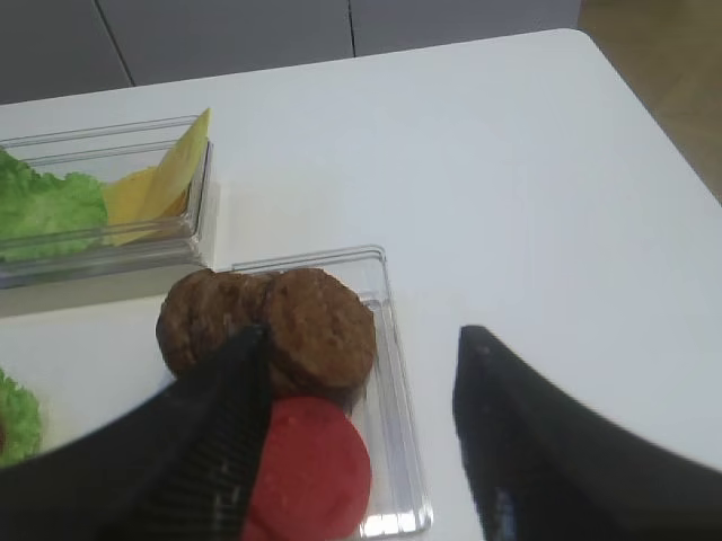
The brown patty located at [317, 318]: left or right of the hand? Answer: Left, judging by the image.
Distance from the jaw tips to the brown patty located at [317, 318] along the approach axis? (in meters) Answer: Approximately 0.224m.
